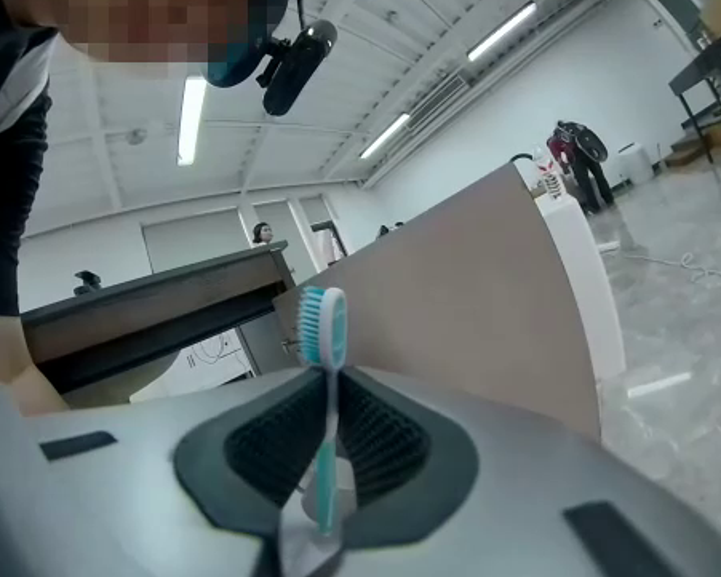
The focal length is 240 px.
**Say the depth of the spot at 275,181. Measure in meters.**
It's 3.79 m away.

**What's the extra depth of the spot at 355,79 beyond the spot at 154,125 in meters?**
I'd say 0.99 m.

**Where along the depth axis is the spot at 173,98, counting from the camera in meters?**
Somewhere near 1.45 m.

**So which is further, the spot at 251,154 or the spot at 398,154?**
The spot at 398,154 lies farther out.

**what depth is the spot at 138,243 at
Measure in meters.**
About 2.44 m.

